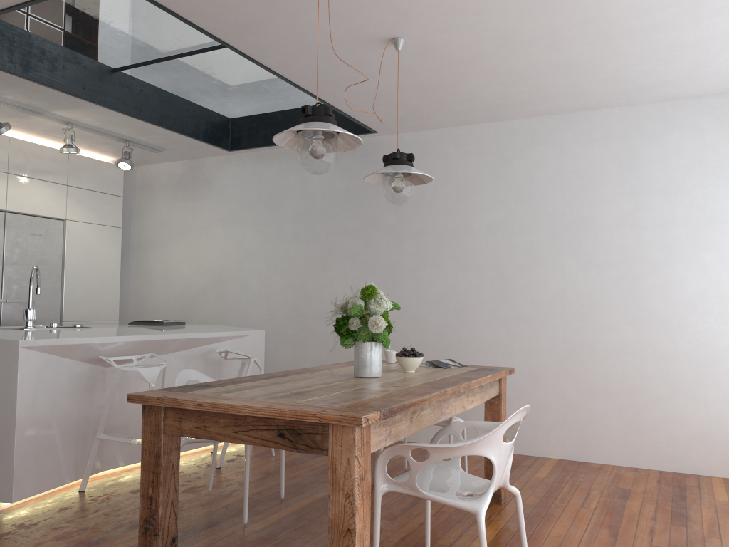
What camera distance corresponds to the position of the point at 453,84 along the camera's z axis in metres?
4.07

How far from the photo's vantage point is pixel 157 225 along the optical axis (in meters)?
6.39

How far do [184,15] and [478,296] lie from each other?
2.86 metres

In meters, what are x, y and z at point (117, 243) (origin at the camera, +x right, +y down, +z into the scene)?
(-2.42, -0.29, 6.20)

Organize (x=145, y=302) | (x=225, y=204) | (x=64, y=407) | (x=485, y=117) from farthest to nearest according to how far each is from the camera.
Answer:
1. (x=145, y=302)
2. (x=225, y=204)
3. (x=485, y=117)
4. (x=64, y=407)

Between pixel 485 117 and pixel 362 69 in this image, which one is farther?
pixel 485 117

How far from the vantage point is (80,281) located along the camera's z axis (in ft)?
19.1

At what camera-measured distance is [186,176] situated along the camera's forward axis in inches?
246

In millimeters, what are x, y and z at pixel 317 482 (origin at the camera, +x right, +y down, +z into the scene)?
(-287, 1267, 3829)

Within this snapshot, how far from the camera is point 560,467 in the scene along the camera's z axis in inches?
168

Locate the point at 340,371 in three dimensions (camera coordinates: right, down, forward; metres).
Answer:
(-0.12, 0.50, 3.22)

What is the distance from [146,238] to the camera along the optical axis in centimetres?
645

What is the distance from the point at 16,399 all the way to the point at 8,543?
73 centimetres

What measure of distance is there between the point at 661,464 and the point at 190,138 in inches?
175

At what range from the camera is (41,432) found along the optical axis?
3.37 m

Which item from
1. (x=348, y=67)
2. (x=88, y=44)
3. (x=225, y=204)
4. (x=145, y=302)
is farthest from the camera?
(x=145, y=302)

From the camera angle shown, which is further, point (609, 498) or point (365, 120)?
point (365, 120)

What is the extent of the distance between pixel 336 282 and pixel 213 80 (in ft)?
6.23

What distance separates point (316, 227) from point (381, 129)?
1.03 meters

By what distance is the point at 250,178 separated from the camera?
5.89 m

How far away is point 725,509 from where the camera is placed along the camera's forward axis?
3397 mm

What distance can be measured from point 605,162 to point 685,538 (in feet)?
8.37
